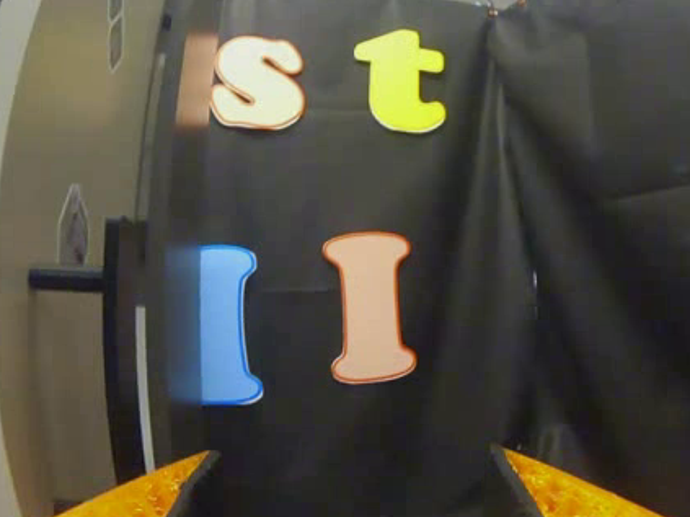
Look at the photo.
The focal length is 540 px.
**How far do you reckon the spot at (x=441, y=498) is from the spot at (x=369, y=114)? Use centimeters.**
around 91.7 centimeters

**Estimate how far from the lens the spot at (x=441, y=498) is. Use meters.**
around 0.995 meters

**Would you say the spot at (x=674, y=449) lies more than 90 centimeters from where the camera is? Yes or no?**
no

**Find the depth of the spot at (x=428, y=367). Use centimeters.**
around 101.1 centimeters

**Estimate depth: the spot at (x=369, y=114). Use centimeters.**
around 99.6 centimeters

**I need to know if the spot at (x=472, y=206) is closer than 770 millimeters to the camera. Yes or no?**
no

